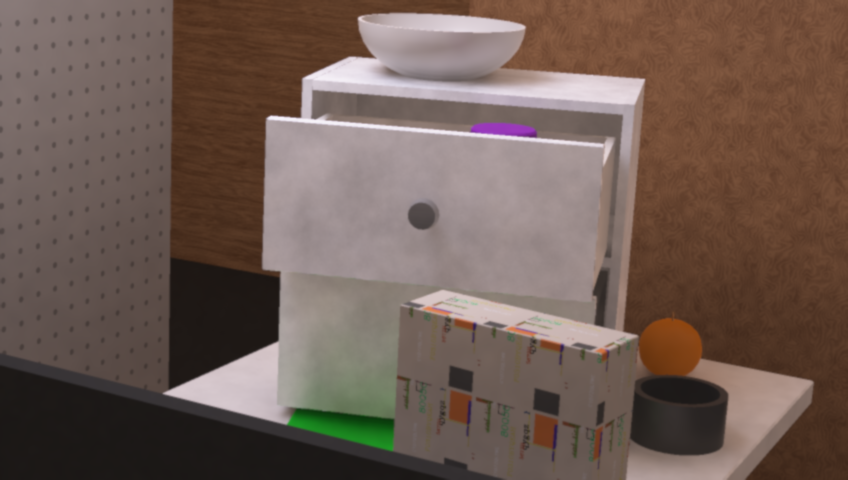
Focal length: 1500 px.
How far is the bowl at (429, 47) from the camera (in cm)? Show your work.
Actual size ≈ 15.2 cm
Opposite edges: (367, 47), (518, 47)
Size in the image = 518 − 367 = 151 px
Distance = focal length × actual size / size in the image = 1500 × 15.2 / 151 = 151.0 cm
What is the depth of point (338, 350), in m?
1.420
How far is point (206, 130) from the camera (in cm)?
440.4
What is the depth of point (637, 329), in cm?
197.1
